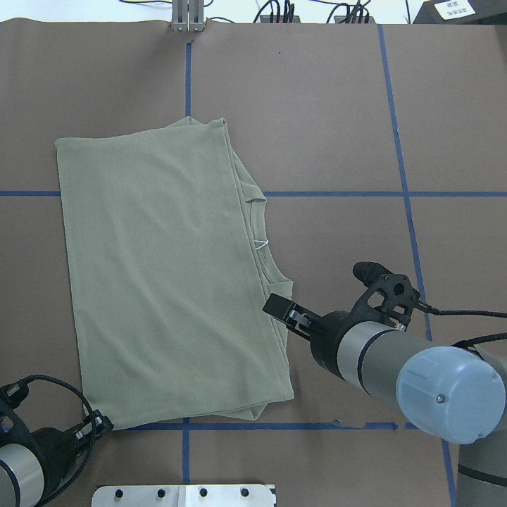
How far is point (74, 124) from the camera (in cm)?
94.6
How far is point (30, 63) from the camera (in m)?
0.991
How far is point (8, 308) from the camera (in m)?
0.820
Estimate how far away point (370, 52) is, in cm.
102.0
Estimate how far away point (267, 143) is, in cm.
93.7
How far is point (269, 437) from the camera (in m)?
0.756
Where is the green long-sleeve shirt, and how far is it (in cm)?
(172, 274), 83.2 cm
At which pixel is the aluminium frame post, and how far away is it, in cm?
(188, 15), 99.3 cm
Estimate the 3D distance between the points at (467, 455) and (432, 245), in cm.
46.4
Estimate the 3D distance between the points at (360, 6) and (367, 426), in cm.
92.8
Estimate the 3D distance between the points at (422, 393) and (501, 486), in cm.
13.1
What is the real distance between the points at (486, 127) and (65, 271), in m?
0.839
